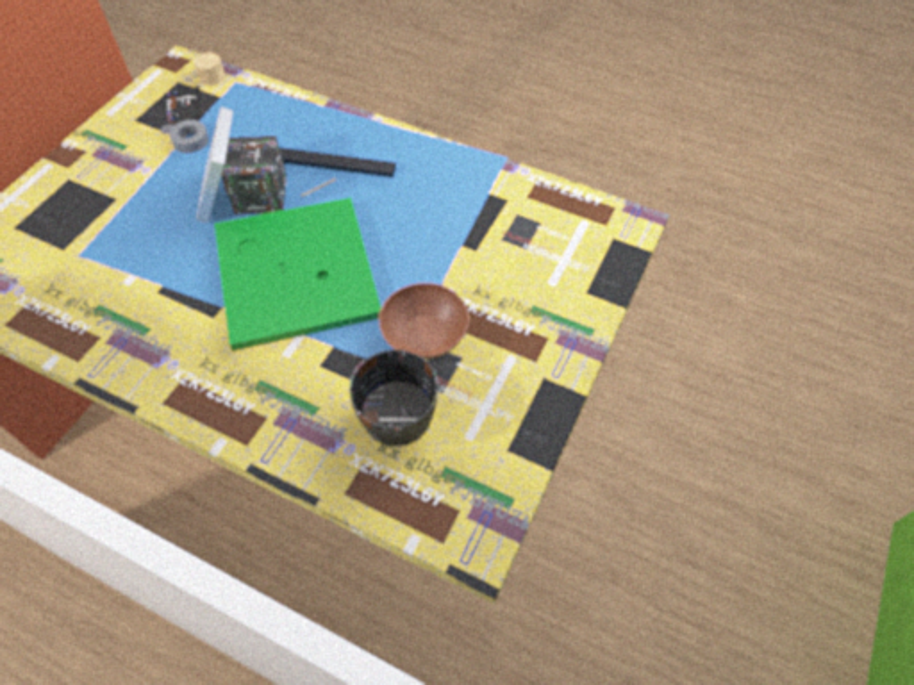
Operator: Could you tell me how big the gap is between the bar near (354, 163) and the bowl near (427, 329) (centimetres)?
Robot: About 24.3 cm.
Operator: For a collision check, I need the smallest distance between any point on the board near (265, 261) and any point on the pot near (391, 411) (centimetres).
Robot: About 10.1 cm.
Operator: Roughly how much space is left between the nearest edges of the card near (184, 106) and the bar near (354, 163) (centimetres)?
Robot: About 10.5 cm.
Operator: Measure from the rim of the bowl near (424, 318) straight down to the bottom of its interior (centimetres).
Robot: About 3.3 cm.
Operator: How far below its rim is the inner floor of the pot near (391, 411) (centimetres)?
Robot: About 6.2 cm.
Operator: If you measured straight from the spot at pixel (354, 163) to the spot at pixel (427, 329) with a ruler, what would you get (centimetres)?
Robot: About 33.2 cm.
